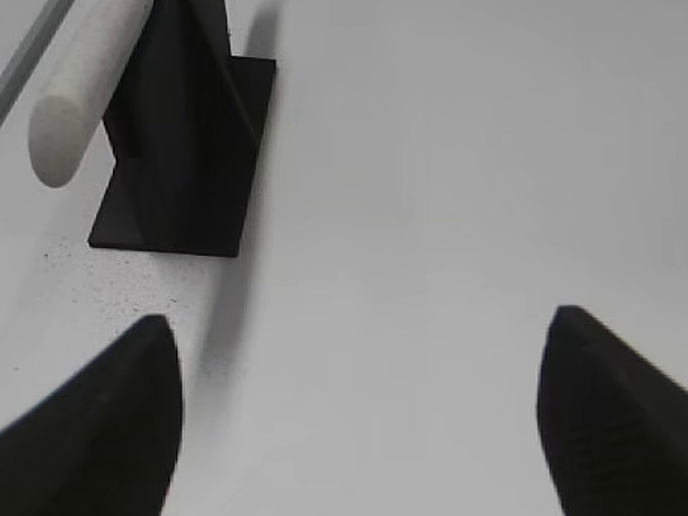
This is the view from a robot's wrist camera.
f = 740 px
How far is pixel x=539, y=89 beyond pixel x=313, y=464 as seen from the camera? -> 13.9 centimeters.
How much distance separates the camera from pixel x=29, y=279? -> 38.2 centimeters.
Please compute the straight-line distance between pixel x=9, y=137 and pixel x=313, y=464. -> 26.6 centimeters.
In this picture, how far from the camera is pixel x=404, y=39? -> 49.4 centimeters.
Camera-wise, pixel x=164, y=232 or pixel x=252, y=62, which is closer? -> Pixel x=164, y=232.
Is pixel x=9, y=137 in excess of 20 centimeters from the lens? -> Yep.
